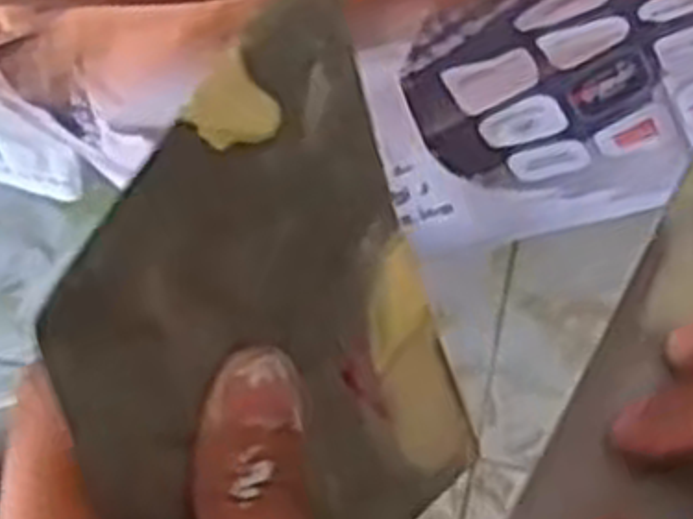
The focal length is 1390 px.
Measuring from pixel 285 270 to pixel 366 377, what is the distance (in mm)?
44

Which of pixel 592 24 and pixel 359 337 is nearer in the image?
pixel 359 337

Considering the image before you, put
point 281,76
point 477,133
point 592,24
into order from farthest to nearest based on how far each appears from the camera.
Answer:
point 477,133 → point 592,24 → point 281,76

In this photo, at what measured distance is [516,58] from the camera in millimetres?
970

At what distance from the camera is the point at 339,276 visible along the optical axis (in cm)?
29.5

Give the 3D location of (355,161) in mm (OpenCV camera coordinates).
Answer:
(2, -20, 289)

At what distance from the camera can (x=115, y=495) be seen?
0.805ft

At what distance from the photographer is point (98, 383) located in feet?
0.768

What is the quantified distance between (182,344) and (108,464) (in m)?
0.026

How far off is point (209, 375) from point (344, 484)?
0.196 feet

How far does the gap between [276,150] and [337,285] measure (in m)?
0.041

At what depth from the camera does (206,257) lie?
25.3 cm

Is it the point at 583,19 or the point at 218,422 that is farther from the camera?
the point at 583,19

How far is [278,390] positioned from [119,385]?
36 millimetres

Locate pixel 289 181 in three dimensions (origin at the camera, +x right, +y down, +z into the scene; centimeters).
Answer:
(-1.1, -1.5, 27.2)

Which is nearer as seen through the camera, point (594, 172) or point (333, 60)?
point (333, 60)

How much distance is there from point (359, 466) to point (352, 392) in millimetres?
18

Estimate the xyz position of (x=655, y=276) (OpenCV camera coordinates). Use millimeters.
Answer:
(81, 4, 362)

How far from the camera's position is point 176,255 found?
24.6 centimetres

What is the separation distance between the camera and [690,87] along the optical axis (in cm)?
106.5

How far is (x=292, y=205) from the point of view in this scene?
274mm

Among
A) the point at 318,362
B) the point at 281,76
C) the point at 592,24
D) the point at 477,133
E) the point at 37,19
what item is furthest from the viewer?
the point at 477,133

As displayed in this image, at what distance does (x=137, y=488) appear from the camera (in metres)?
0.251
